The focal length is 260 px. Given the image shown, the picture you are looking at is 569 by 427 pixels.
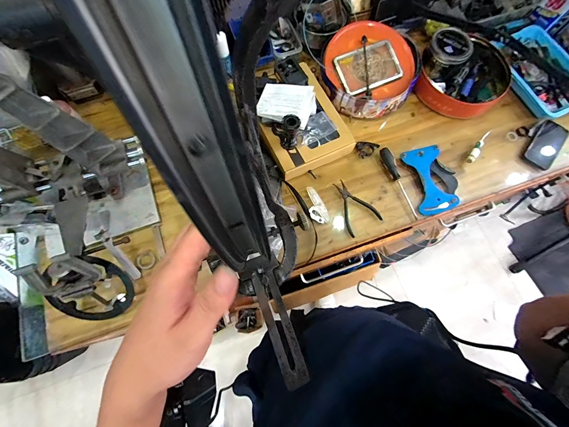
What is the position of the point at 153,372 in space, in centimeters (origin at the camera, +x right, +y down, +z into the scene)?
(-9.2, 11.2, 18.5)

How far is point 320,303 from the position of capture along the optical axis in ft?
4.482

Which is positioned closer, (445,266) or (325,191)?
(325,191)

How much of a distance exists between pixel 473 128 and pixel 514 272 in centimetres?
122.2

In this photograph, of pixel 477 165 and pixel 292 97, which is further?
pixel 477 165

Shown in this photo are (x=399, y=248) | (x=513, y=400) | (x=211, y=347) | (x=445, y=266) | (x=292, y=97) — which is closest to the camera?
(x=513, y=400)

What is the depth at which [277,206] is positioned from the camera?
374 millimetres

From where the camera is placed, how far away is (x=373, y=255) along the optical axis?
3.090 ft

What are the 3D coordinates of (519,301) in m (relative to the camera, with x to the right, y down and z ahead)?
(1.351, 0.504, 1.506)

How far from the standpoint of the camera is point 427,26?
89.0 cm

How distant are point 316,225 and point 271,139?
10.58 inches

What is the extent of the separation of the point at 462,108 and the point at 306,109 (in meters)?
0.507

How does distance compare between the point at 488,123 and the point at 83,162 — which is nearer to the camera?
the point at 83,162

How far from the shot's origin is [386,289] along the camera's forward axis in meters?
1.371

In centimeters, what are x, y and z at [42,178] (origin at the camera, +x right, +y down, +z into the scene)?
(-55.7, -8.1, 60.2)

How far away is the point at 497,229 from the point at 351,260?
1265 millimetres

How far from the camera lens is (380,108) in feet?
2.548

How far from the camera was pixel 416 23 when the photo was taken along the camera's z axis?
0.883 metres

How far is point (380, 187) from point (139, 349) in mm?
717

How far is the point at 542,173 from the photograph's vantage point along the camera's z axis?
822 millimetres

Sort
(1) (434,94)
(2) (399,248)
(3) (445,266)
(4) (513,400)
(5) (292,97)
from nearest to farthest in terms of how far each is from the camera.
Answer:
1. (4) (513,400)
2. (5) (292,97)
3. (1) (434,94)
4. (2) (399,248)
5. (3) (445,266)

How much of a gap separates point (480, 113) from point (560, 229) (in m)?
1.431

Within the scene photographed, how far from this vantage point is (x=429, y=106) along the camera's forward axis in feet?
2.741
